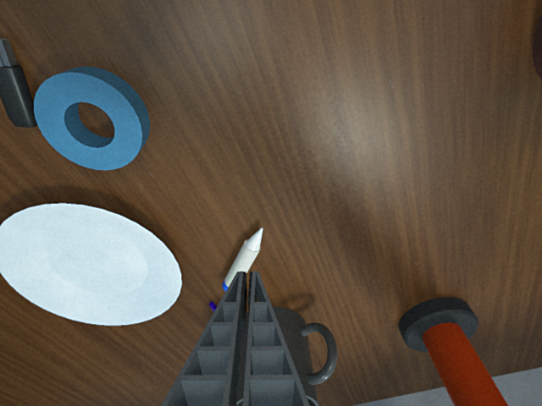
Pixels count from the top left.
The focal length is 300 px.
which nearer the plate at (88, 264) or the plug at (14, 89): The plug.
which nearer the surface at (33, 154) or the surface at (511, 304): The surface at (33, 154).
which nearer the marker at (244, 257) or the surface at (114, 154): The surface at (114, 154).
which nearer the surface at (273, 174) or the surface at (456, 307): The surface at (273, 174).
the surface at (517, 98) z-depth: 22.3 centimeters.
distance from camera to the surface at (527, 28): 19.6 centimeters.
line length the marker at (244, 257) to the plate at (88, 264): 15.6 centimeters.
